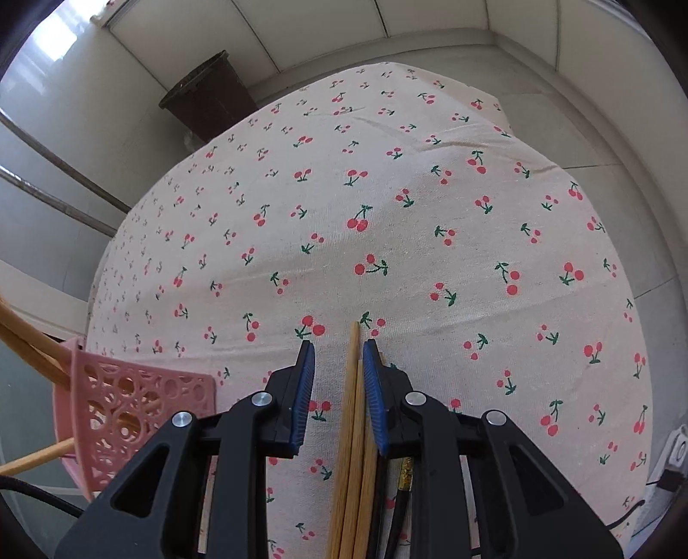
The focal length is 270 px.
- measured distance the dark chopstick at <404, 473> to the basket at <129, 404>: 14 cm
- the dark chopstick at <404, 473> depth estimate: 10 cm
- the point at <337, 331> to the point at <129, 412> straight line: 12 cm
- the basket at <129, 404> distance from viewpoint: 9 cm
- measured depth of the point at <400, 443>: 6 cm
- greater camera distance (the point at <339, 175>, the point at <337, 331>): the point at <339, 175>
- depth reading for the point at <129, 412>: 9 cm
